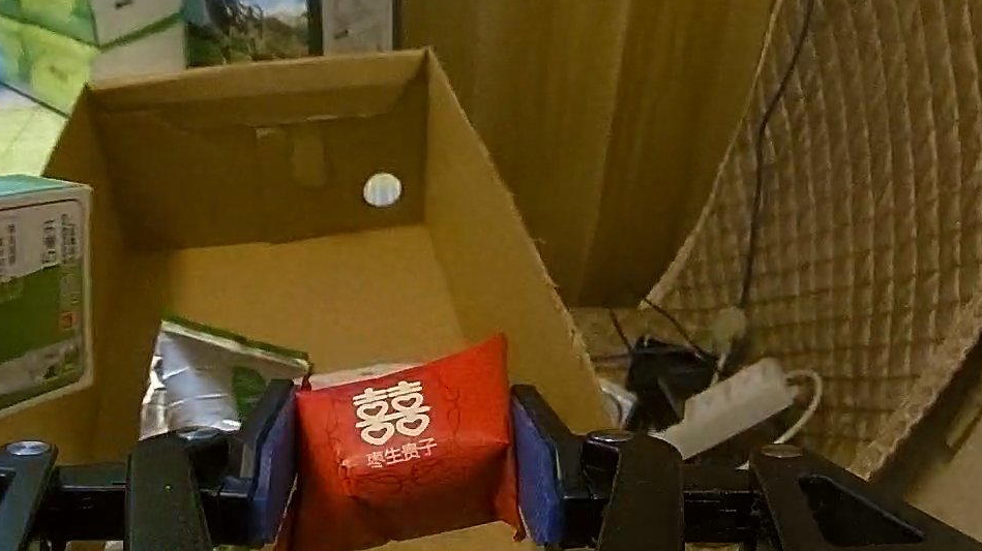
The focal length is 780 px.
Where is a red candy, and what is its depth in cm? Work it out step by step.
Pixel: (406, 455)
Edge pixels: (370, 380), (405, 538)
Span in the image = √((405 - 370)² + (538 - 380)²) = 162 px
Real span ≈ 2.8 cm
Distance = focal length × real span / span in the image = 780 × 2.8 / 162 = 13.5 cm
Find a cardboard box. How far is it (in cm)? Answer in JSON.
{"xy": [234, 216], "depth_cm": 49.8}
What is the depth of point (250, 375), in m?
0.38
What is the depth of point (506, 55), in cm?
83.8
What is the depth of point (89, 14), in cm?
56.2
